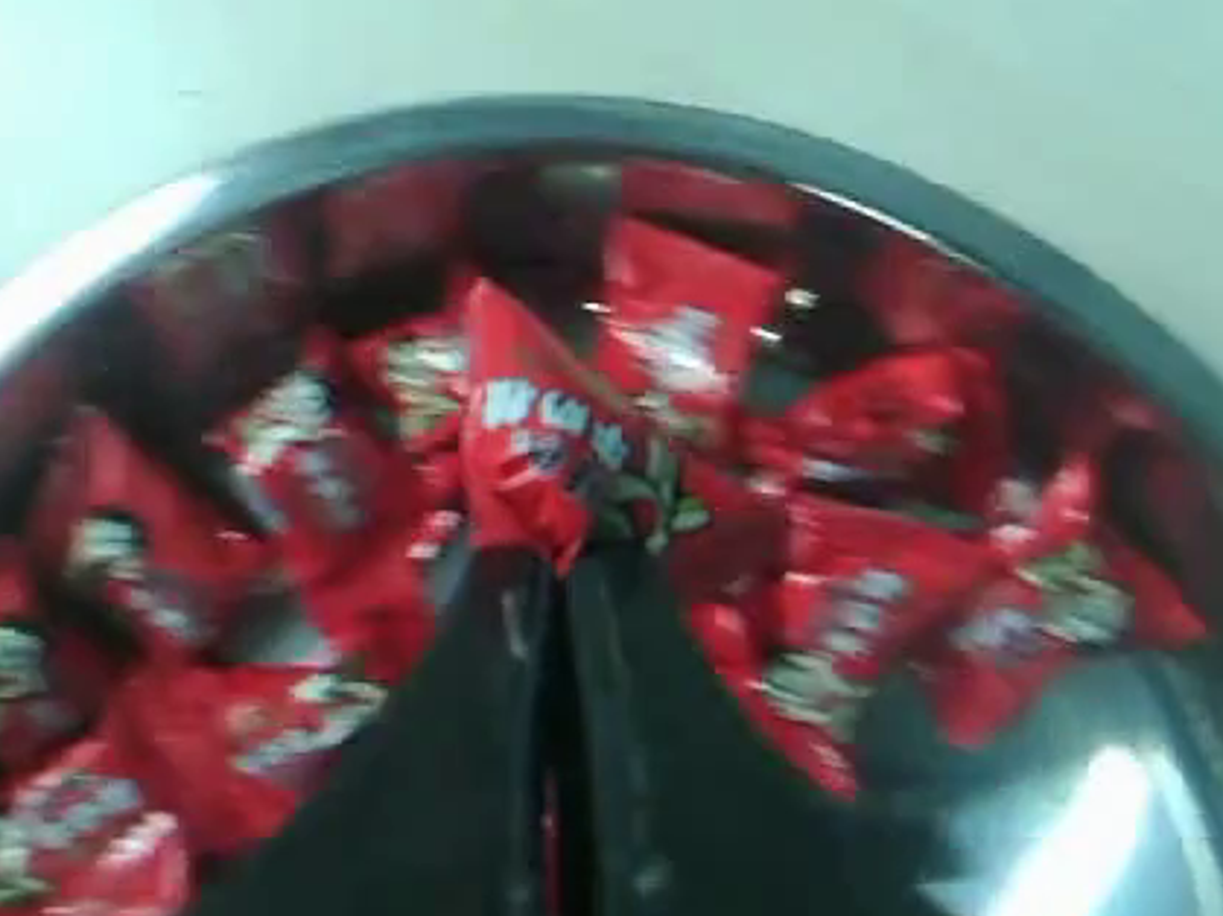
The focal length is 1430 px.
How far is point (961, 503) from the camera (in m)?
0.22
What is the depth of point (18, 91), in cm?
25.7
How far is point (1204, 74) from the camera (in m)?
0.24
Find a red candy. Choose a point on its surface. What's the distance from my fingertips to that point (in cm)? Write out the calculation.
Where the fingertips would meet: at (565, 651), depth ≈ 12.0 cm
Red candy: at (687, 307), depth ≈ 21.6 cm
Forward = object depth − fingertip depth = 21.6 − 12.0 = 9.6 cm
Right of the fingertips ≈ 1.8 cm
Down from the fingertips ≈ -2.6 cm
Distance = √(forward² + right² + down²) = √(9.6² + 1.8² + (-2.6)²) = 10.1 cm
